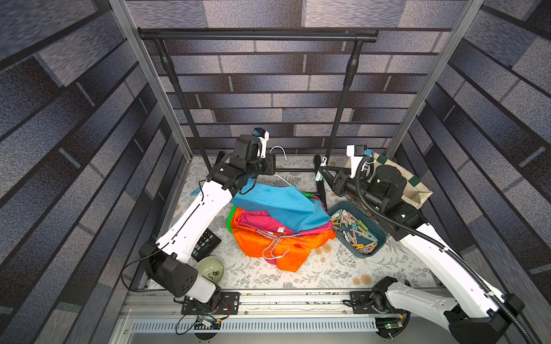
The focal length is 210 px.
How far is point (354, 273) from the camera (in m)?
0.822
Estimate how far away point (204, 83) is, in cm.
93.5
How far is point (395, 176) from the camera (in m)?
0.478
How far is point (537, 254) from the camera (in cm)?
54.7
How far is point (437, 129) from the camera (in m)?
0.887
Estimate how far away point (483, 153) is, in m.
0.682
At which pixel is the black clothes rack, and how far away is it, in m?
(357, 39), 0.570 m
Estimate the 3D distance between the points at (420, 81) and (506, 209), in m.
0.612
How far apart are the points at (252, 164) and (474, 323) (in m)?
0.577
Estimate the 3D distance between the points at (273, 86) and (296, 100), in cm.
13.1
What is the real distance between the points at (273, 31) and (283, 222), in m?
0.748
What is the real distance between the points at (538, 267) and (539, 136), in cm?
33.9
